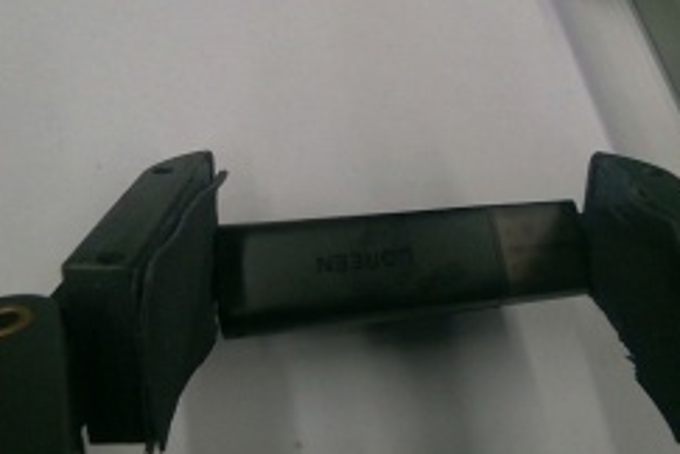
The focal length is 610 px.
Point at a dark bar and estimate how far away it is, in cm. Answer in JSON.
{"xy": [376, 267], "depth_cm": 8.3}
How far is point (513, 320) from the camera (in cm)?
11.7
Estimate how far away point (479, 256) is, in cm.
8.5
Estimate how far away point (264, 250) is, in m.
0.082
